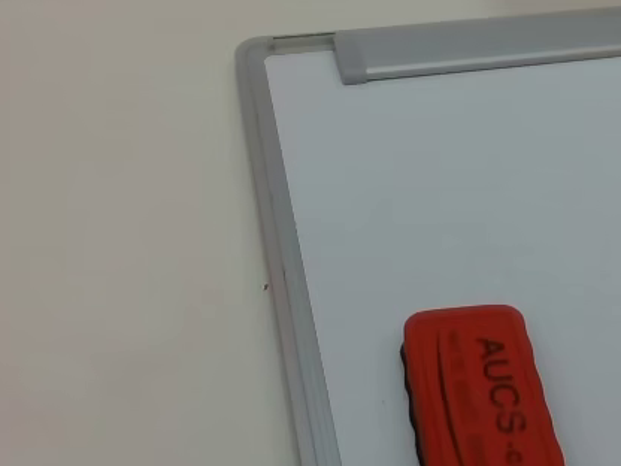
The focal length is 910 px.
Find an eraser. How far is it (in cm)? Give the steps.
Location: (487, 447)
Edges: (417, 435), (548, 412)
Size in pixels = √((548 − 417)² + (435 − 412)²) = 133 px
Physical size ≈ 5.9 cm
Distance = focal length × physical size ÷ size in pixels = 910 × 5.9 ÷ 133 = 40.4 cm
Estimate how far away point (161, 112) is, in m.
0.547
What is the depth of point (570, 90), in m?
0.576
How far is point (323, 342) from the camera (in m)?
0.449
